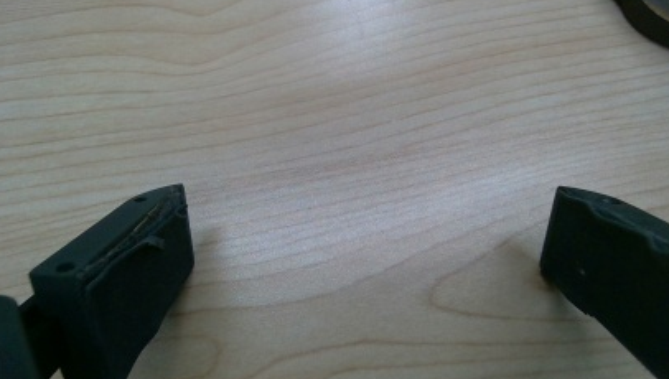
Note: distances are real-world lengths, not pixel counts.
Euclidean point (633, 187)–point (364, 341)	91 mm
point (364, 341) vs point (111, 81) farther	Point (111, 81)
point (172, 343) depth	88 mm
range offset point (444, 22) behind point (160, 266)	61 mm
estimated depth of point (633, 187)	106 mm
point (215, 175) range from camera	107 mm
line length point (160, 266) to point (215, 175)	40 mm
